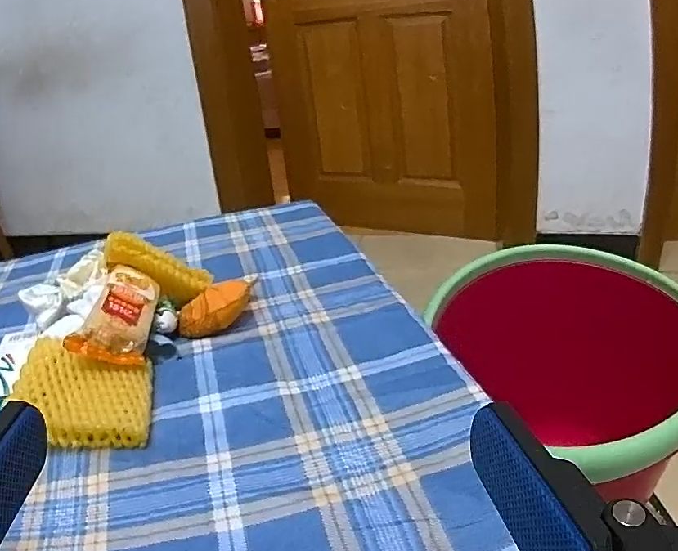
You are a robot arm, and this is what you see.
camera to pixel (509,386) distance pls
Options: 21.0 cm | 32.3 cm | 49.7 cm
49.7 cm
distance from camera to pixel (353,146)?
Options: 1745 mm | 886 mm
1745 mm
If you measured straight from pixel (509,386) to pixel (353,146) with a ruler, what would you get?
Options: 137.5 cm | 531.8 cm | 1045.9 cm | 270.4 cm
137.5 cm
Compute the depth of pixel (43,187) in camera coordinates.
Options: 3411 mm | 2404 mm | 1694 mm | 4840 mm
1694 mm
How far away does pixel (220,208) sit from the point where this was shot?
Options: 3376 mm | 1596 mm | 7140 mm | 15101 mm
1596 mm
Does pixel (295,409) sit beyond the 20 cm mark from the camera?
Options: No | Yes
Yes
